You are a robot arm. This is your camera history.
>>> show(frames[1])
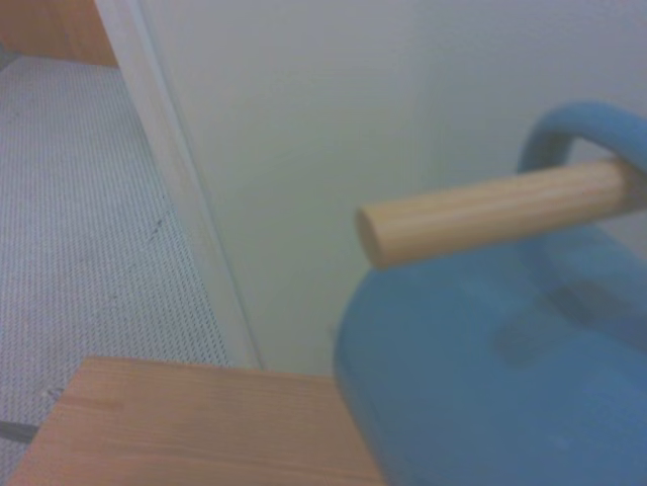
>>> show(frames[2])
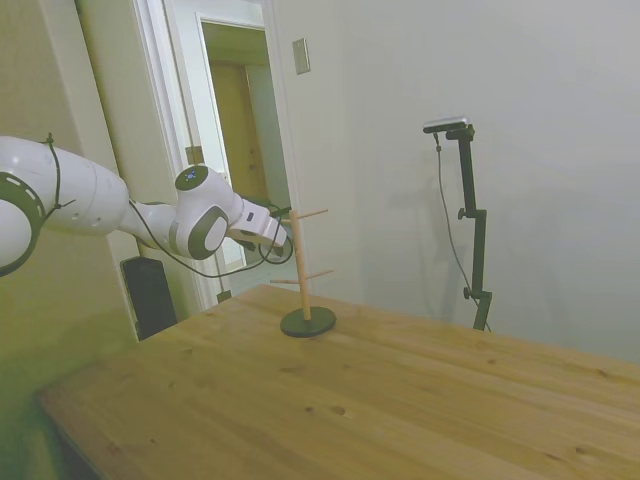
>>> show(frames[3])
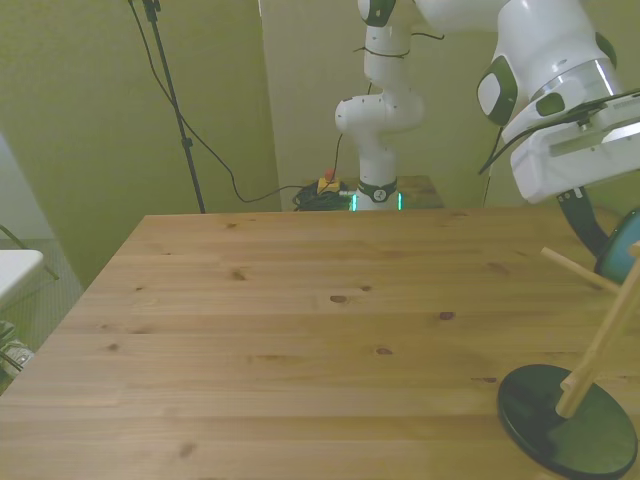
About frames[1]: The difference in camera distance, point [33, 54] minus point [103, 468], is one hundred fourteen inches.
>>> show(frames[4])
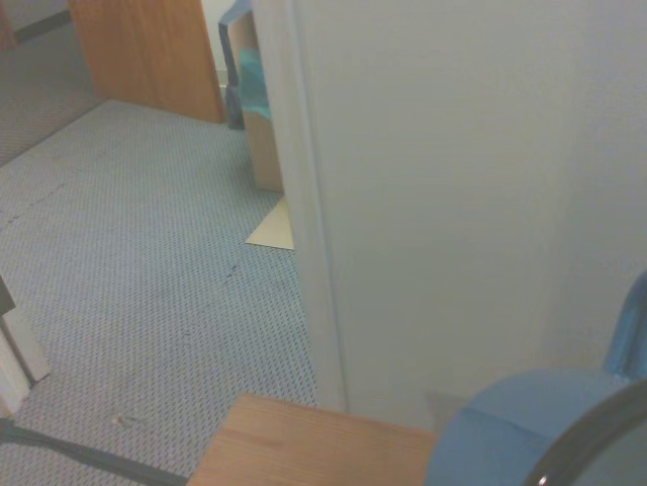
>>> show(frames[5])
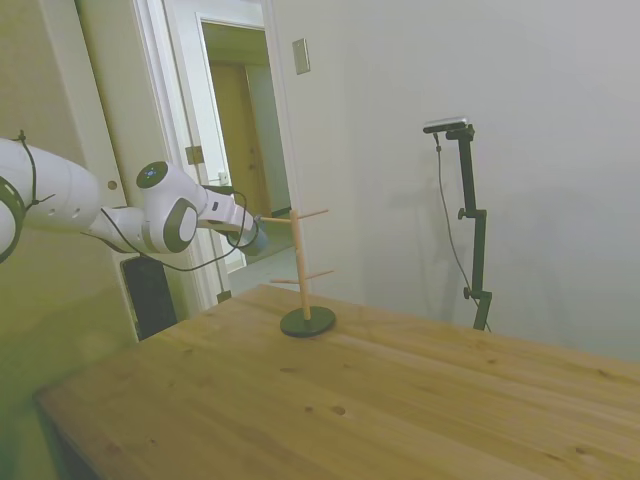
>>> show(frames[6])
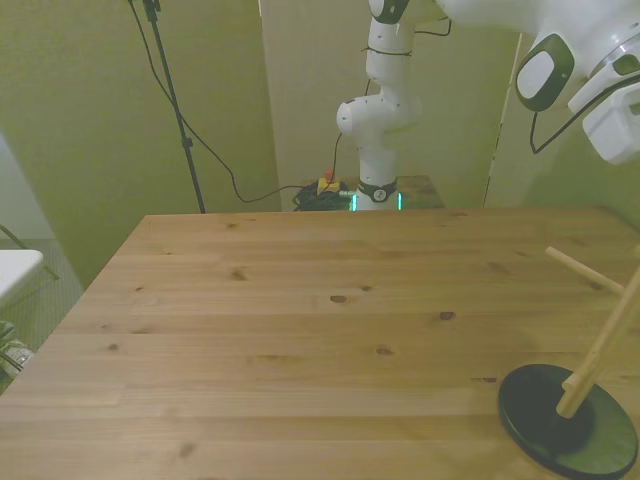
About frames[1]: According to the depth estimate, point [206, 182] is thirty inches from the camera.
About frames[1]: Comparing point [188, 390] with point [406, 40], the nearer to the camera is point [188, 390].
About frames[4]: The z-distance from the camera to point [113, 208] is ninety-nine inches.
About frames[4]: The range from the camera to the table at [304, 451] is nineteen inches.
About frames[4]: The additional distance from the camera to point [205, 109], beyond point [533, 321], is ninety-three inches.
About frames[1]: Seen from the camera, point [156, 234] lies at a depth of seventy-eight inches.
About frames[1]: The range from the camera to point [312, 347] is thirty-seven inches.
